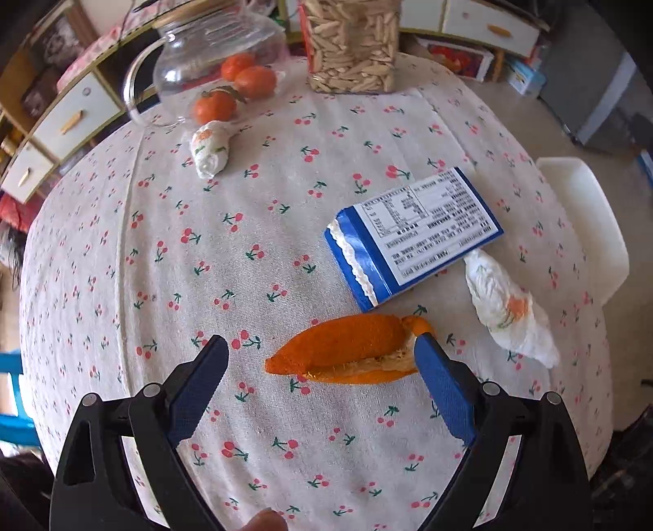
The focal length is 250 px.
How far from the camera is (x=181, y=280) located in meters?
0.158

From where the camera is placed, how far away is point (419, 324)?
12.8 centimetres

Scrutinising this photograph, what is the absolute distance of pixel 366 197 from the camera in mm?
165

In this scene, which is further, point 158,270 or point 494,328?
point 158,270

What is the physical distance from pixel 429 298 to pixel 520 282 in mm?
75

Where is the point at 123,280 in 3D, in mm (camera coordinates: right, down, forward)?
(-161, 8, 158)

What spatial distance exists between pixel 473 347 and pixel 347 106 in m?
0.218

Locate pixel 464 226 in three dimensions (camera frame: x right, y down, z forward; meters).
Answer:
(0.087, -0.027, 0.134)

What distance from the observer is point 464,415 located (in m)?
0.061

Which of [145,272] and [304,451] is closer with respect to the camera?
[304,451]

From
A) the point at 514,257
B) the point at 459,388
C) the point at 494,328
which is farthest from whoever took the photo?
the point at 514,257

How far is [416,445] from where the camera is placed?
0.382ft

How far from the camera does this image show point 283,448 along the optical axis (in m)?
0.123

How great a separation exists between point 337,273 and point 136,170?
22.8 cm

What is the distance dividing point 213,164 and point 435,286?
0.179m

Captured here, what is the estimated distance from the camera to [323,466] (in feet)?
0.385

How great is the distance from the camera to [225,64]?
0.149 metres

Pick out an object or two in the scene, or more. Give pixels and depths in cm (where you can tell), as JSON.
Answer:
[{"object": "blue-and-white box", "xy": [416, 235], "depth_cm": 13.5}, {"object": "cherry-print tablecloth", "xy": [265, 245], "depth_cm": 16.0}, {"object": "orange peel", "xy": [347, 351], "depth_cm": 12.1}, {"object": "glass jar", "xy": [194, 65]}]
